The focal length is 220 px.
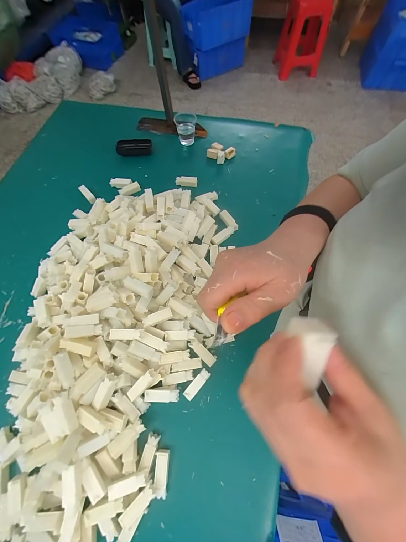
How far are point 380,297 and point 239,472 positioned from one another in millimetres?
404

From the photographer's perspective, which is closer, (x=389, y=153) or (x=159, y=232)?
(x=389, y=153)

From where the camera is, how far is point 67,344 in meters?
0.396

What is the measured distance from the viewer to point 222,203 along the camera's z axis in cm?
60.7

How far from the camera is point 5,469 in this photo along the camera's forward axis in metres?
0.384

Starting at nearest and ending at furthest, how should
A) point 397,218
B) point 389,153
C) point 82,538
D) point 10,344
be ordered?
point 397,218
point 389,153
point 82,538
point 10,344

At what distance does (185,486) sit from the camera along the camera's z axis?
1.234ft

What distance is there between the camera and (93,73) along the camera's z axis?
6.450 ft

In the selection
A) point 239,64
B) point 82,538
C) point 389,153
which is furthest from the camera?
point 239,64

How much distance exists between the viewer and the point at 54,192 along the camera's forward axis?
649mm

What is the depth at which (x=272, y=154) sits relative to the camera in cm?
66.1

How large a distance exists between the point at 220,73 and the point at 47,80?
1.434m

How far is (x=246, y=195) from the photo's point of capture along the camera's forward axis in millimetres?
622

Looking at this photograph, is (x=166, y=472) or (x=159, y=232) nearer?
(x=166, y=472)

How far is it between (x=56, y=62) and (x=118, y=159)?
6.639 feet

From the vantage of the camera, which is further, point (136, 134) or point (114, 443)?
point (136, 134)

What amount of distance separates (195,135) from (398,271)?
2.383ft

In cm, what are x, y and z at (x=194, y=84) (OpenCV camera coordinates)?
(-7.0, -162.3, 188.9)

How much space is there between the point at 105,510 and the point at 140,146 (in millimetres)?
858

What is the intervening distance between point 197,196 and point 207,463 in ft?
1.952

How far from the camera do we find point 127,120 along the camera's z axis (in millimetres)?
734

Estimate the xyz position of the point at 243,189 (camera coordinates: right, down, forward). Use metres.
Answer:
(0.116, -0.237, 0.629)

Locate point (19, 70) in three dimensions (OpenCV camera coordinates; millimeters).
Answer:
(-1534, -1670, 1813)
